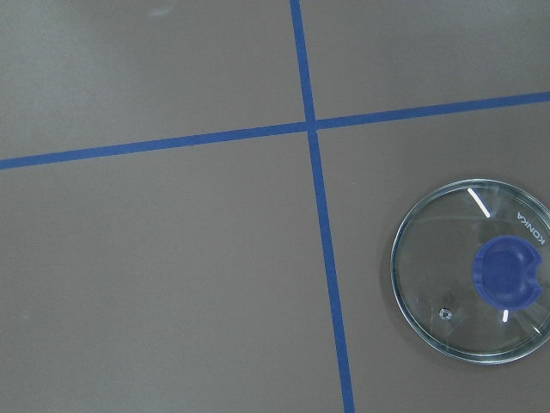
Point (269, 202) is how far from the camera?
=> 40.8 cm
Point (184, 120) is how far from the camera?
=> 41.8 cm
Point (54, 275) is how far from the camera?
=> 40.6 cm
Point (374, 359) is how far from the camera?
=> 39.1 cm
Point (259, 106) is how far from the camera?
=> 41.7 cm
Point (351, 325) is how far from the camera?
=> 39.4 cm
